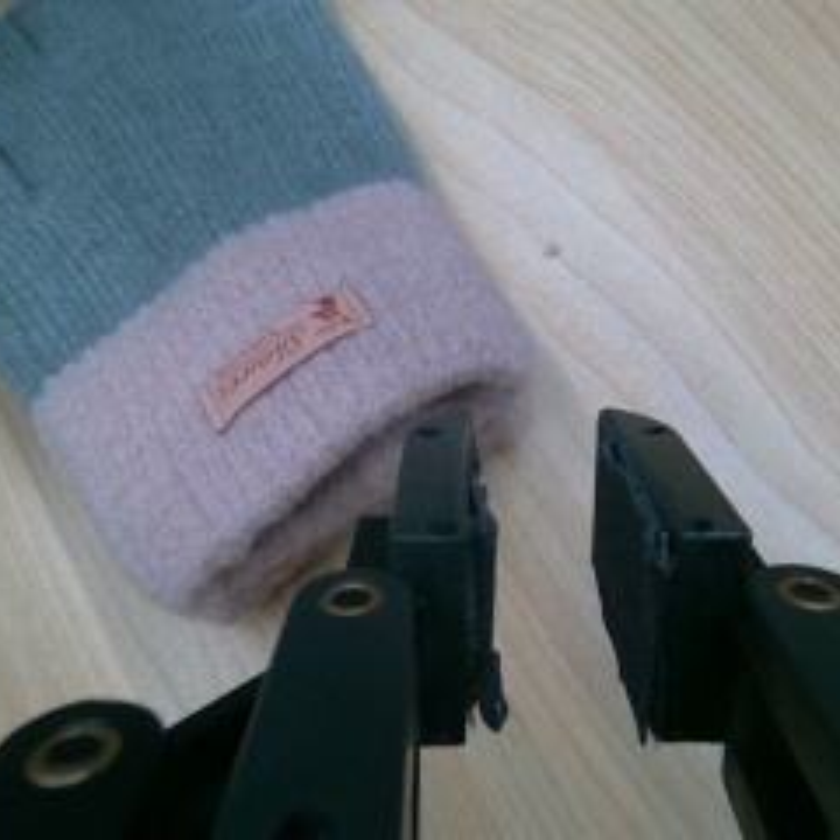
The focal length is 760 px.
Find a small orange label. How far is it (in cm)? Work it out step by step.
Position in the image: (281, 355)
Endpoints: (205, 409), (358, 298)
Apparent size = sqrt((358 - 205)**2 + (409 - 298)**2) = 189 px
Real size ~ 3.1 cm
Depth = focal length * real size / apparent size = 760 * 3.1 / 189 = 12.5 cm
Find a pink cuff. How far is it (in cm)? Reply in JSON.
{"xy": [288, 421], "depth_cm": 12.2}
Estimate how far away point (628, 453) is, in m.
0.092
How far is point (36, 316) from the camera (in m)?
0.156
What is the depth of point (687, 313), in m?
0.175
